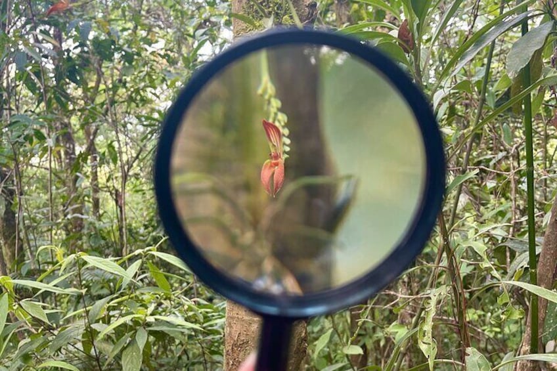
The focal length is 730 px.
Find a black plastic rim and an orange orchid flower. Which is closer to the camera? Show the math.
Black plastic rim: at (356, 285), depth ≈ 20.4 cm
Orange orchid flower: at (274, 161), depth ≈ 25.8 cm
Compare the depths: 20.4 < 25.8
Answer: black plastic rim
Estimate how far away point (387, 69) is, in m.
0.203
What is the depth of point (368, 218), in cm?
22.1
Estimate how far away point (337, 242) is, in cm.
22.1
